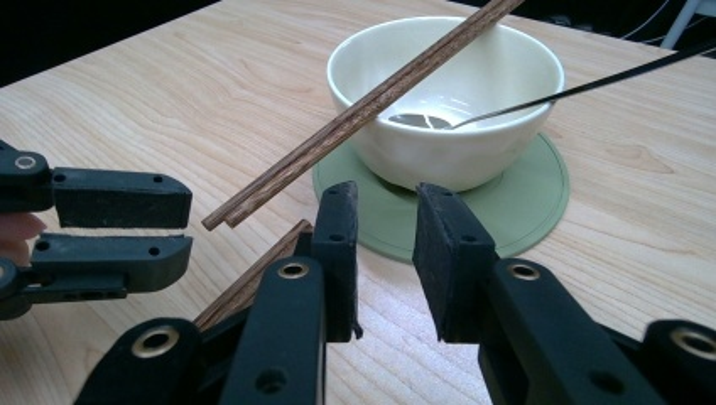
What depth does the camera see pixel (377,48) at? I need it in centimeters. Reply in plain English.
I'd say 23.3 centimetres.
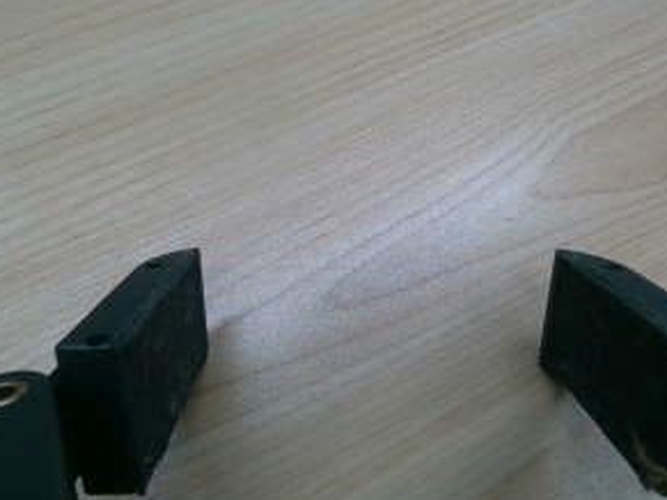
What depth does the camera see pixel (267,324) at? I need it in centimeters. Reply in plain English.
I'd say 11.0 centimetres.
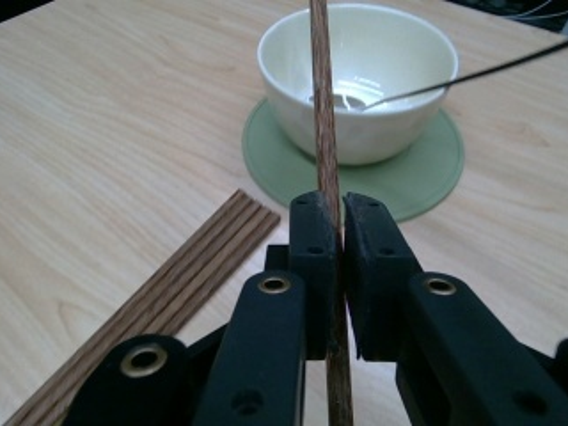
What depth does the camera see pixel (91,165) at? I need it in centimeters. Reply in plain English.
I'd say 27.9 centimetres.
